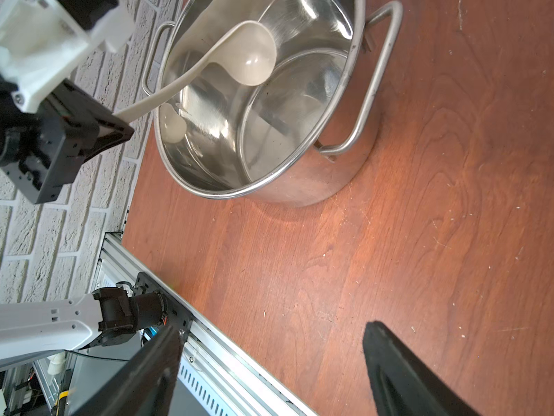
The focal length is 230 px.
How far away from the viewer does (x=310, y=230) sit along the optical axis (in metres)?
0.35

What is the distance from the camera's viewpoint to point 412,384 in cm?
7.2

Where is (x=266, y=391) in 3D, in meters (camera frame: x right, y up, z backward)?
(-0.016, -0.264, -0.364)

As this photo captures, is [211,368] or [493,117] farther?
[211,368]

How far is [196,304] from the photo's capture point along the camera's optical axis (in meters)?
0.45

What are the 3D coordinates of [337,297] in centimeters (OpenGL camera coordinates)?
(8.4, -11.5, -32.4)

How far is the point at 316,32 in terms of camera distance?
33.0 cm

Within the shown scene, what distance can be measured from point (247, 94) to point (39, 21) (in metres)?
0.30

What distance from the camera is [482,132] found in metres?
0.26

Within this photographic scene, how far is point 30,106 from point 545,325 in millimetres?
456

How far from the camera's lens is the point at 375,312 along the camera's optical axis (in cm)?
29.9

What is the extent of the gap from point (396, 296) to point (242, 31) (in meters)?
0.39

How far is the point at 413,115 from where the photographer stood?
0.30m

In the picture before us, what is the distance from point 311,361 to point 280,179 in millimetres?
259

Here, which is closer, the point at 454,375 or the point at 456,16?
the point at 454,375

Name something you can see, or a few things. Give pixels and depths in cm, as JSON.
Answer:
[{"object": "steel pot", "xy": [312, 184], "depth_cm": 26.5}]

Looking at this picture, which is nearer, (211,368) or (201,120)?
(201,120)

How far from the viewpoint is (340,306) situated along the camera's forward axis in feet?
1.05
